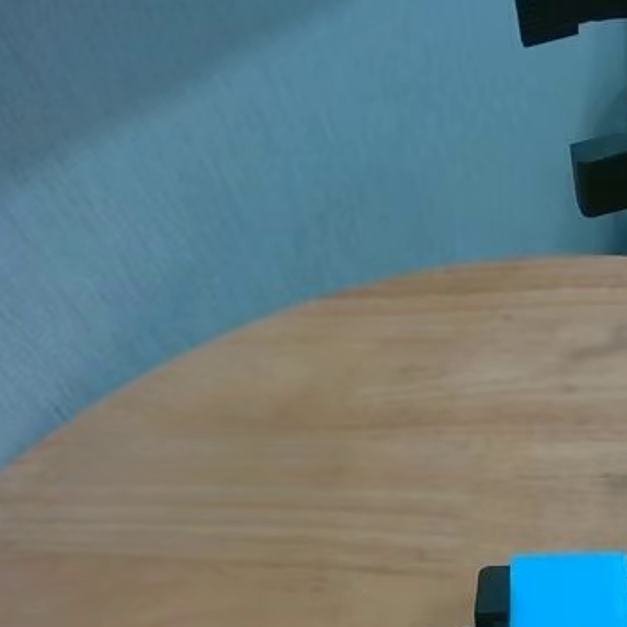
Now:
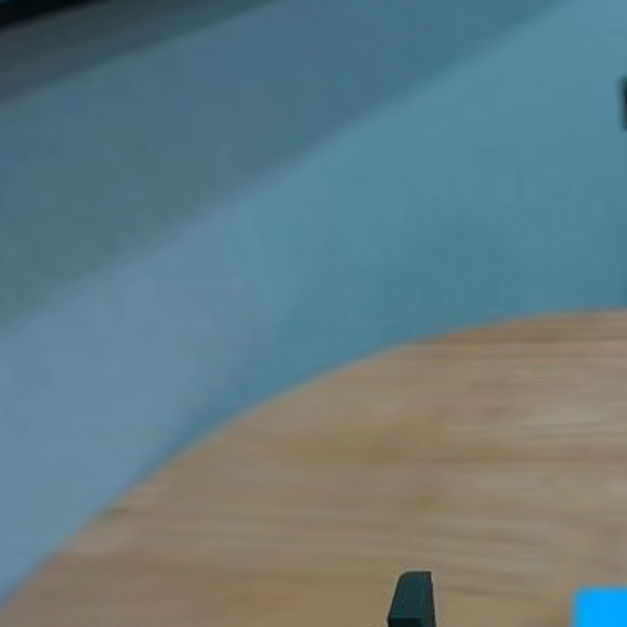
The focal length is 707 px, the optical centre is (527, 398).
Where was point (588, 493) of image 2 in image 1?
[506, 457]
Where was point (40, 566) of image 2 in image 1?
out of view
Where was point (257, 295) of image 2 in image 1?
[140, 250]
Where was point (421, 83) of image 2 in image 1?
[320, 10]
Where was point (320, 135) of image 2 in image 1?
[203, 67]
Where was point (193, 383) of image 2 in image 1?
[68, 351]
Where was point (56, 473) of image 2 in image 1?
out of view
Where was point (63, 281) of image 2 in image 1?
out of view
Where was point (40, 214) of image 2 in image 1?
out of view
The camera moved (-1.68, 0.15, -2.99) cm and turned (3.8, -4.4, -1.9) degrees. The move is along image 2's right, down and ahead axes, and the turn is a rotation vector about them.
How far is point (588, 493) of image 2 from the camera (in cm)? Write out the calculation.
In image 1: (506, 457)
Lens distortion: small
Corrected for the turn = (506, 457) rotated by (-3.8, 4.4, 1.9) degrees = (558, 505)
Shift in x = 558 - 588 = -30 px
Pixels from centre = 558 - 527 = 31 px
Depth = (focal length * move right - pixels from centre * move ahead) / shift = (707 * (-1.68) - 31 * (-2.99)) / (-30) = (-1187.76 - (-92.69)) / (-30) = -1095.07 / (-30) = 36.5 cm
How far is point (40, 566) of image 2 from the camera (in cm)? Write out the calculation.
In image 1: out of view, so can't triangulate
Estimated depth: about 38.8 cm
